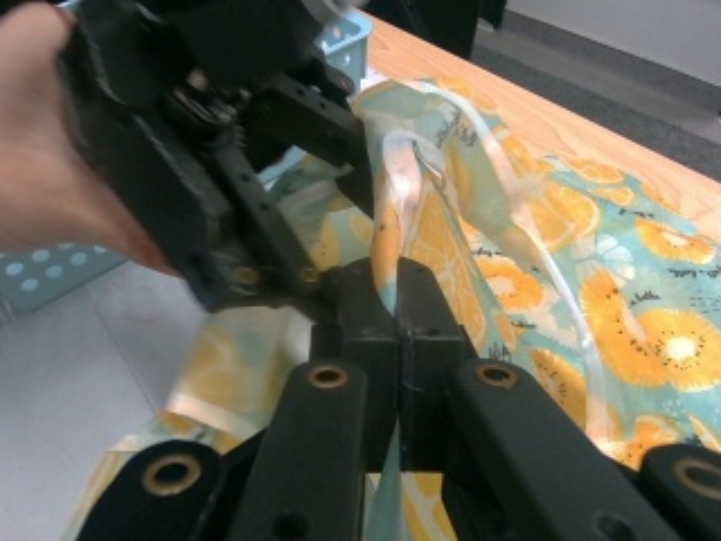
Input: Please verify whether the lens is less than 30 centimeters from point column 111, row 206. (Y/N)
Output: Y
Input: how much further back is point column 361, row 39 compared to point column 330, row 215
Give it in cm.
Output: 13 centimeters
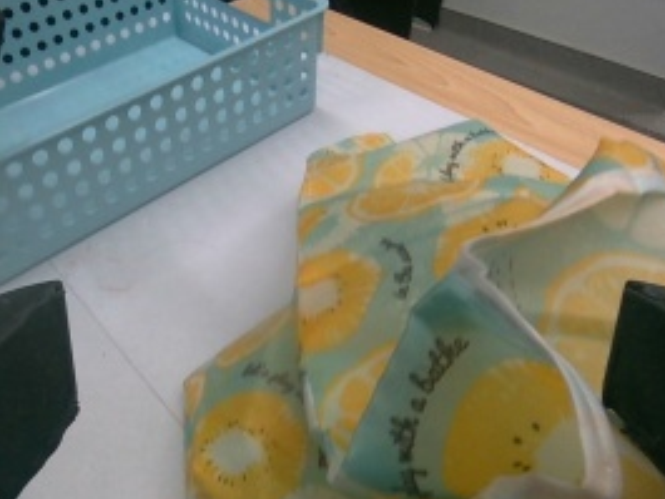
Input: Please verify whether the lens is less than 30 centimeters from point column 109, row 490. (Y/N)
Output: Y
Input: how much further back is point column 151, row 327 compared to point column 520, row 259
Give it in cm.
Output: 16 centimeters
